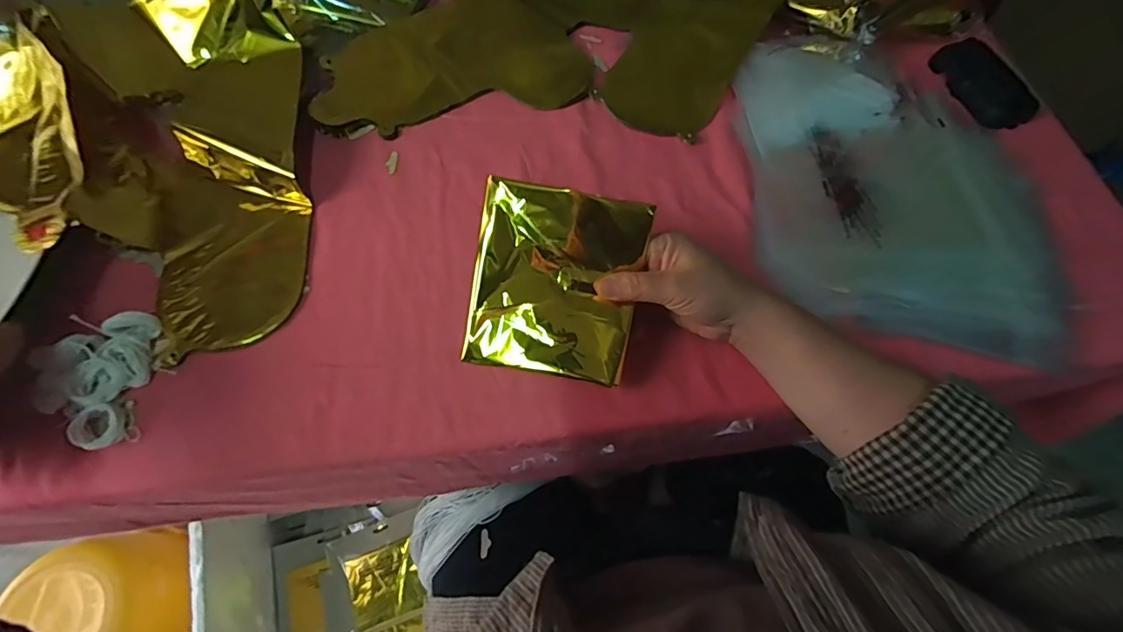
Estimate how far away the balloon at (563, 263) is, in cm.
35.0
